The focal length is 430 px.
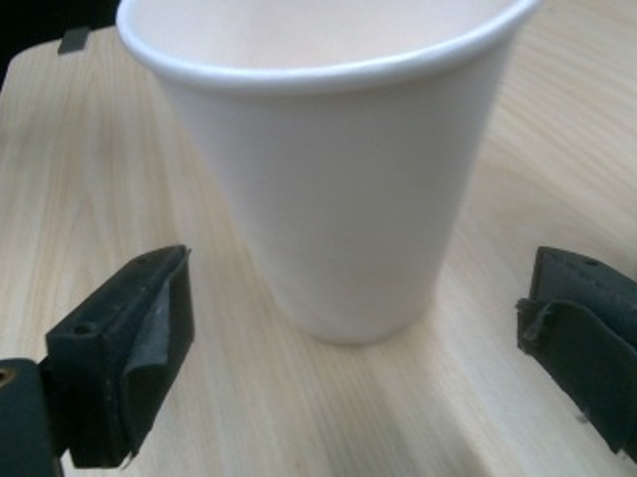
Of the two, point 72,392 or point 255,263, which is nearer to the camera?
point 72,392

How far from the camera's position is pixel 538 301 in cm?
9.0

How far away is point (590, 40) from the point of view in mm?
268

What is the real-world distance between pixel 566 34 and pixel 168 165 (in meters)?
0.26

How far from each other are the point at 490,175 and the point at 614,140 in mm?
65

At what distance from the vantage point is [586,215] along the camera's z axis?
17.7cm

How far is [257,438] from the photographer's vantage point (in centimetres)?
13.4

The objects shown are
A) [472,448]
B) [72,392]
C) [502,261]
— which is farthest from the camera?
[502,261]

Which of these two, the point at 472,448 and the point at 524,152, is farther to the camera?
the point at 524,152

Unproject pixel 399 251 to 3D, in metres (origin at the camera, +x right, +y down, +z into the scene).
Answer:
(0.020, 0.003, 0.110)

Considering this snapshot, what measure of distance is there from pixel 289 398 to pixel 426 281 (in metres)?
0.06

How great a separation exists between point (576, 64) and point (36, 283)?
30.6 centimetres

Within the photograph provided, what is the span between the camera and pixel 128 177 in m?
0.23

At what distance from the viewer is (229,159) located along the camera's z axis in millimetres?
87

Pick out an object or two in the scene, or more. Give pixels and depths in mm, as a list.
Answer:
- cup (335, 169): 82 mm

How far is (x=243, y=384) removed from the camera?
14.6 centimetres

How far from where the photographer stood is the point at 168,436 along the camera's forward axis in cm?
13.7

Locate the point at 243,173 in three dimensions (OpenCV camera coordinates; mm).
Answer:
(-15, -13, 89)
